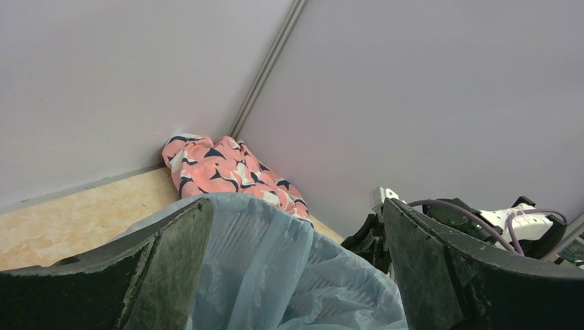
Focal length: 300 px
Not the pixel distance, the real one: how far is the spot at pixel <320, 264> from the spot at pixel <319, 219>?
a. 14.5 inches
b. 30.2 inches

b

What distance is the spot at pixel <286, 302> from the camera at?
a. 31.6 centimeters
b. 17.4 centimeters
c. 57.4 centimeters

a

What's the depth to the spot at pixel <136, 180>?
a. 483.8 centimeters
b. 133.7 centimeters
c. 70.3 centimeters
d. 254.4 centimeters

c

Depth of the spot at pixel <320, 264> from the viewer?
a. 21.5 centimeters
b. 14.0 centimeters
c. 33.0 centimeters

c

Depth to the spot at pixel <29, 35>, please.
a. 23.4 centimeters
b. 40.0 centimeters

b

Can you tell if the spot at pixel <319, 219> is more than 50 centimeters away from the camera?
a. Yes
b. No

a

